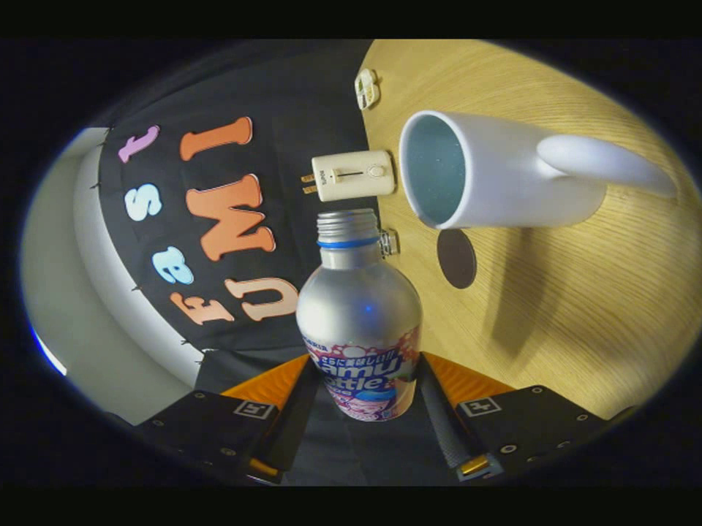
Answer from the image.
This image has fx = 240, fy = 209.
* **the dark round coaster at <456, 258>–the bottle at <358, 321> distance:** 24.0 cm
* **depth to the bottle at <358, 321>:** 10.2 cm
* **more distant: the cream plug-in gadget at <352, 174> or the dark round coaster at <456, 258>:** the cream plug-in gadget
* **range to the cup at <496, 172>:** 8.1 cm
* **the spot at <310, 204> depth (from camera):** 82.9 cm
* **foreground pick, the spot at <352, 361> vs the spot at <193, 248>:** the spot at <352, 361>
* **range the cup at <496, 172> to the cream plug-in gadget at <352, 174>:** 39.3 cm
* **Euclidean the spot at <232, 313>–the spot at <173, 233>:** 55.3 cm
